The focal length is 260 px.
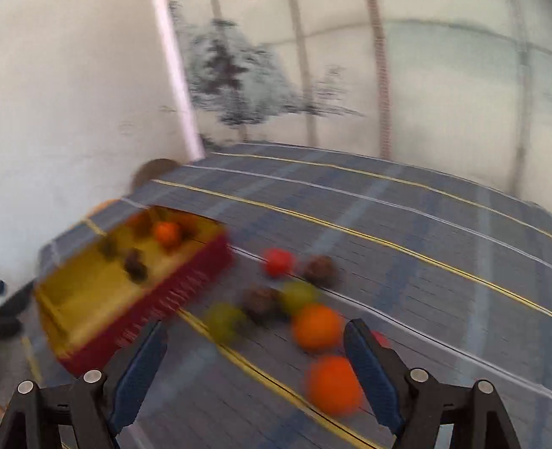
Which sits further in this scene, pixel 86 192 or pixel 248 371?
pixel 86 192

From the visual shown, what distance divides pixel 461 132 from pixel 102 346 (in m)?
0.98

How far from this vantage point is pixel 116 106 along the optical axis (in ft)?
4.56

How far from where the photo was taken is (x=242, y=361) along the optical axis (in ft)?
0.64

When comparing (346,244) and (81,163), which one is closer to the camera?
(346,244)

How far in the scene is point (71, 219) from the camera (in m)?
1.34

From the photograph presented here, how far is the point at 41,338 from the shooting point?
0.711ft

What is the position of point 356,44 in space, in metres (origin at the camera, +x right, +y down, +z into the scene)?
(0.306, -0.671, 0.765)

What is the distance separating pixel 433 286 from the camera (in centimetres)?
23.8

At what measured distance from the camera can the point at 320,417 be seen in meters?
0.15

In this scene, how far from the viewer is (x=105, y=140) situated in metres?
1.40

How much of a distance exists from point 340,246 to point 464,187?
34.8 cm

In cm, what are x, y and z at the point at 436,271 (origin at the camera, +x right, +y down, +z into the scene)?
(18.6, 4.8, 25.6)

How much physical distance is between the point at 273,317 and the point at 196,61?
1.77 metres

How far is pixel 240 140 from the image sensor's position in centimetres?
161.3

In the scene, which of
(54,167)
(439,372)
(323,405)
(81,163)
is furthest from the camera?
(81,163)

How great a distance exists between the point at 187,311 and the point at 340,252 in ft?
0.61

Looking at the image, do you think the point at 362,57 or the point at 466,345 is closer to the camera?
the point at 466,345

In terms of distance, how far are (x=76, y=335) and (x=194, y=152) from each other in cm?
190.4

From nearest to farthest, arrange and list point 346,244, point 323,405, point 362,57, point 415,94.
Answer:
point 323,405, point 346,244, point 415,94, point 362,57

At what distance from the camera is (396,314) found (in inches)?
8.52

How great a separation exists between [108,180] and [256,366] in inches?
69.77

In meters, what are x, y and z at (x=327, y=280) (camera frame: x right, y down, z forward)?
(0.051, 0.053, 0.247)
